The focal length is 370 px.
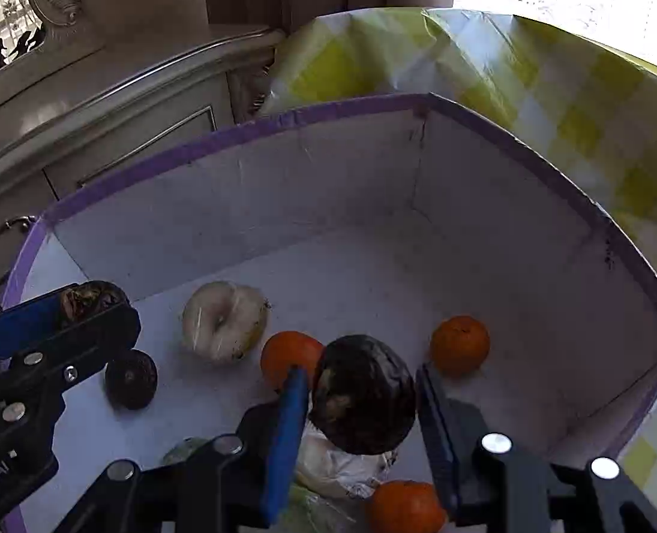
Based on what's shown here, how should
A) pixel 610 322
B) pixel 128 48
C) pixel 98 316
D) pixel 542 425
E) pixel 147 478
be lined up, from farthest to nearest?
pixel 128 48 → pixel 542 425 → pixel 610 322 → pixel 98 316 → pixel 147 478

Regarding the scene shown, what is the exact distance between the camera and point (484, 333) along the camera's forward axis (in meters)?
0.217

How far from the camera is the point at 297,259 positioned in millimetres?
305

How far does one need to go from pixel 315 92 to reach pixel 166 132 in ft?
0.932

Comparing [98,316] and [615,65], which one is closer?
[98,316]

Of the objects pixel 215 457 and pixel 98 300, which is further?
pixel 98 300

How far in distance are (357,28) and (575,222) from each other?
0.692 feet

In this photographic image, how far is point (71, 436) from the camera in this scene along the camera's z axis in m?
0.161

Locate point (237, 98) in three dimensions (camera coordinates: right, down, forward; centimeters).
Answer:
(-14.0, -25.1, 50.2)

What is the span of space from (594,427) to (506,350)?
9.7 cm

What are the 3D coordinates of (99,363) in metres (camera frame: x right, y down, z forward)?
(-0.082, 0.033, 0.111)

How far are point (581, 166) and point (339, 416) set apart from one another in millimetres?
416

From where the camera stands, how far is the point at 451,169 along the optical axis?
0.883 feet

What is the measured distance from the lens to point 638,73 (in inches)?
10.66

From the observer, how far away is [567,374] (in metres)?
0.202

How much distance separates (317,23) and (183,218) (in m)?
0.175

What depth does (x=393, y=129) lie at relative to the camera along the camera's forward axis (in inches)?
10.54

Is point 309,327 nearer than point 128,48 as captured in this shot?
Yes

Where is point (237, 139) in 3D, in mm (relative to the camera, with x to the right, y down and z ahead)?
(-63, -86, 237)

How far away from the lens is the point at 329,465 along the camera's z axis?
0.558 feet

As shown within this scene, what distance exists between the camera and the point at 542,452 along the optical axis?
0.605ft

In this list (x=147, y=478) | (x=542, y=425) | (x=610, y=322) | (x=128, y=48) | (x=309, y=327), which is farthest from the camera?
(x=128, y=48)

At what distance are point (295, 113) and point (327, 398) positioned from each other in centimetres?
19.9
